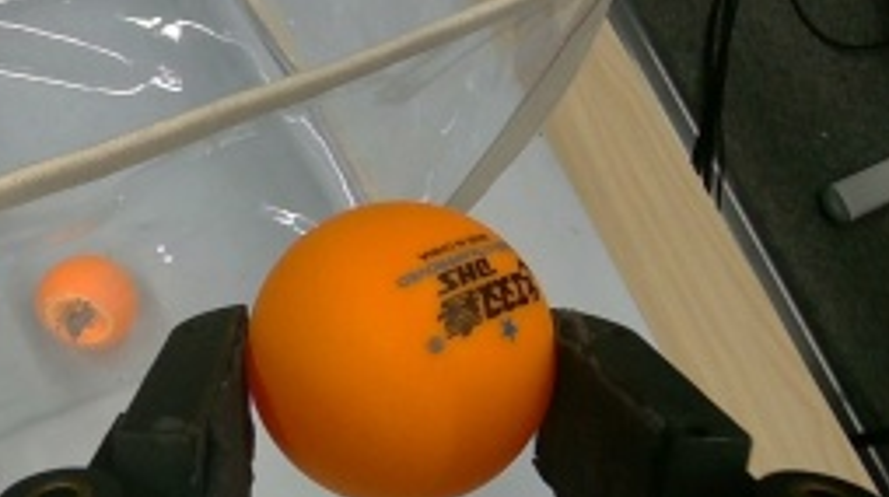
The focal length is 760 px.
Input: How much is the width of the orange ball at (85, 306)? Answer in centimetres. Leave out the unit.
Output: 4.0
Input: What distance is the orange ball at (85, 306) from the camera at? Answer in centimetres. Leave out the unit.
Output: 30.4
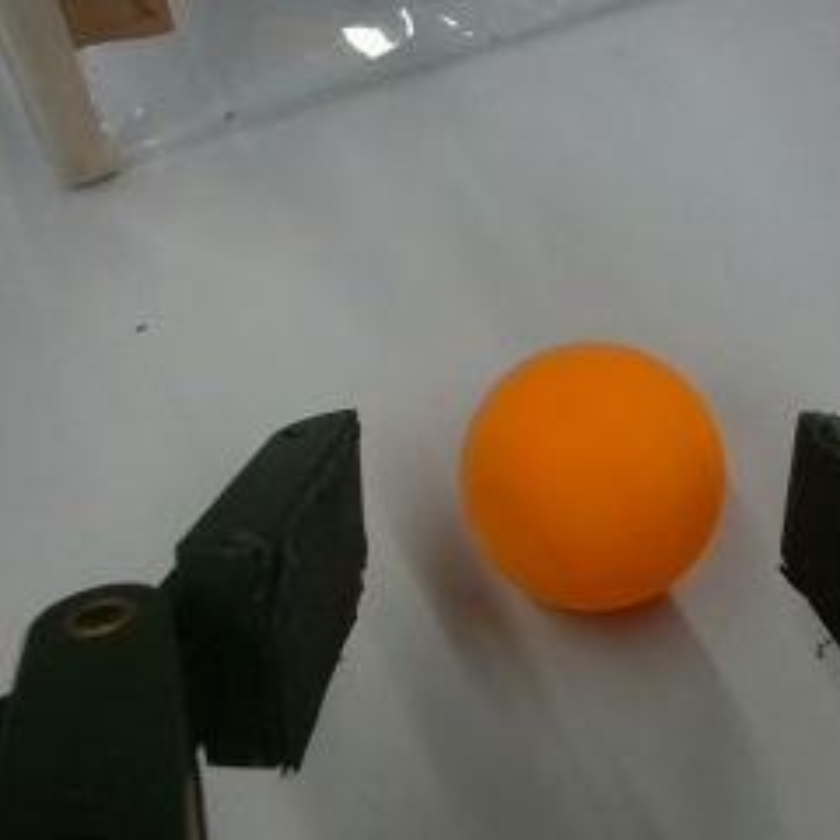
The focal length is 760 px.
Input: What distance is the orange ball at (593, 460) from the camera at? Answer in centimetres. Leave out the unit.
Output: 9.9
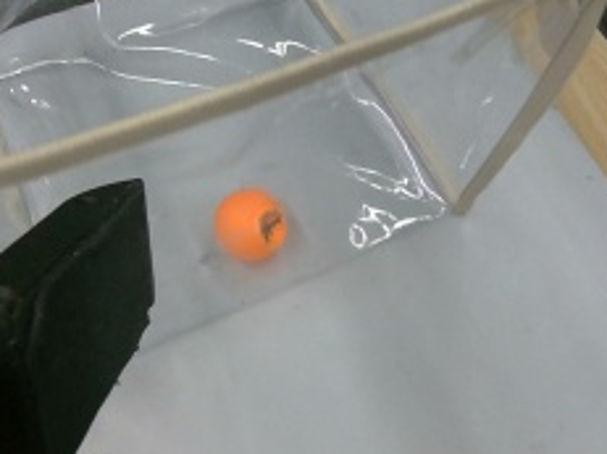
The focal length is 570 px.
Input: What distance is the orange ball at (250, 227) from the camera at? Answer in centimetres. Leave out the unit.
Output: 32.1
